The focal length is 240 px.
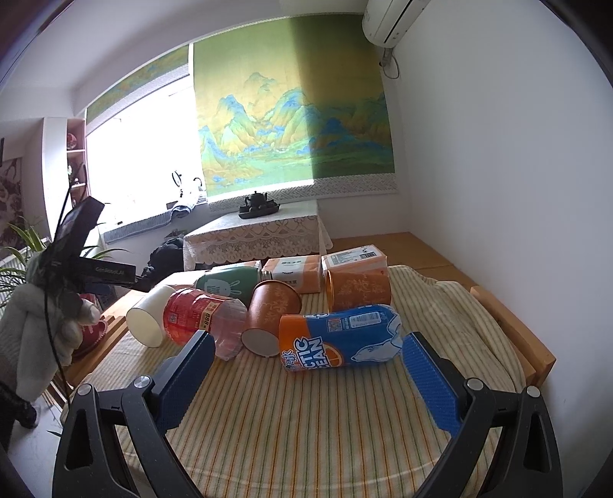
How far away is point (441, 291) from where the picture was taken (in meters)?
0.377

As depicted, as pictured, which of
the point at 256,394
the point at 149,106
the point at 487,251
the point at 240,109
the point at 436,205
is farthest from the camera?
the point at 149,106

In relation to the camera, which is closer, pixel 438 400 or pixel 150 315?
pixel 438 400

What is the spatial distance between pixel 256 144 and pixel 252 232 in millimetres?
871

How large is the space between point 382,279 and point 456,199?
1.012 m

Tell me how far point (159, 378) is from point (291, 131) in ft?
5.794

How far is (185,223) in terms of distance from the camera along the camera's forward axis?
1.768 metres

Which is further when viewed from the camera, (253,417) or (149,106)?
(149,106)

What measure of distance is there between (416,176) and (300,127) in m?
0.893

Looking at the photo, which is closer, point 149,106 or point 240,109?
point 240,109

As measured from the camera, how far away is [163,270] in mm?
1349

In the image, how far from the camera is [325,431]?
175mm

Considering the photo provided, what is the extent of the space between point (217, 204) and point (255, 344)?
168.2cm

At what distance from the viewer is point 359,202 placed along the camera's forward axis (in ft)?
5.597

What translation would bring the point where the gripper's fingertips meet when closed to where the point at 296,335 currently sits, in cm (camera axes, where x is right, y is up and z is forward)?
(-1.2, -3.3, 9.9)

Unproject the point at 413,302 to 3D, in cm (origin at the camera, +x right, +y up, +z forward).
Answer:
(16.4, -5.7, 34.0)

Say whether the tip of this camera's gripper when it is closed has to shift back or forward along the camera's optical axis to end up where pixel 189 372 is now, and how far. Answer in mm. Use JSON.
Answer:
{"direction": "back", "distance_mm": 50}

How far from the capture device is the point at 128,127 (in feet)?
6.286

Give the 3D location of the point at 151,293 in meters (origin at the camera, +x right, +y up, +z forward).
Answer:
(-0.263, -0.046, 0.334)

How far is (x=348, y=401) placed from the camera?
0.206 m

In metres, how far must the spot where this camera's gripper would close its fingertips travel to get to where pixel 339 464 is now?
0.129

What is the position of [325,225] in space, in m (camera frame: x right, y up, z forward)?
(0.130, 0.303, 1.781)

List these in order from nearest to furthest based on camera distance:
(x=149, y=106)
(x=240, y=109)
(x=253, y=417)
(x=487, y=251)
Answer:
(x=253, y=417)
(x=487, y=251)
(x=240, y=109)
(x=149, y=106)

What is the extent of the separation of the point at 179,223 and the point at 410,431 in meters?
2.055

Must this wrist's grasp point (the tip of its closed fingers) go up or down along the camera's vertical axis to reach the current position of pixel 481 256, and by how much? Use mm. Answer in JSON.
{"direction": "up", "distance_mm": 77}

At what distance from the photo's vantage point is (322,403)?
209 millimetres

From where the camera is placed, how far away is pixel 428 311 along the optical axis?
312 millimetres
